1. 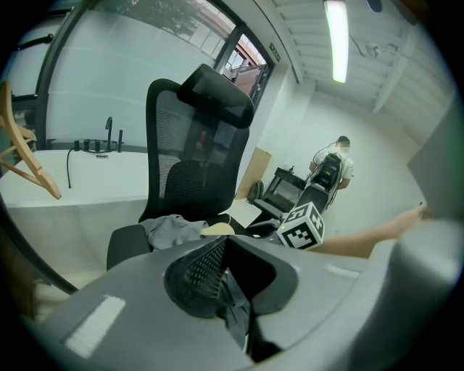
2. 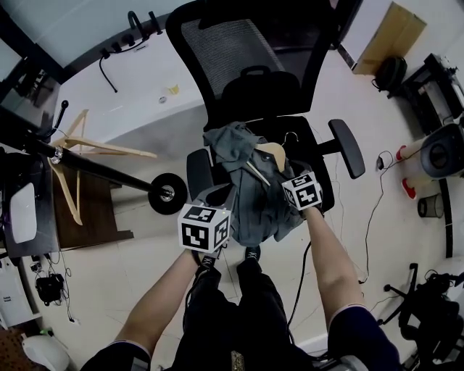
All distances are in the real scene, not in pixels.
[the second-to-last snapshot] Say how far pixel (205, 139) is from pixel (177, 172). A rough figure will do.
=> 18 centimetres
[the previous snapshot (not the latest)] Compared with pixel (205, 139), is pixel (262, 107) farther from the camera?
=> yep
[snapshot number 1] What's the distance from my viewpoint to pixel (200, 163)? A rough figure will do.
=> 46 centimetres
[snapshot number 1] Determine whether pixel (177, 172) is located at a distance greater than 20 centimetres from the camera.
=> yep
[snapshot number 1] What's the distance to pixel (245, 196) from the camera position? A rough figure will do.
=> 219 centimetres
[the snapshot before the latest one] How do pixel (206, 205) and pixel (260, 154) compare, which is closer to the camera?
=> pixel (206, 205)
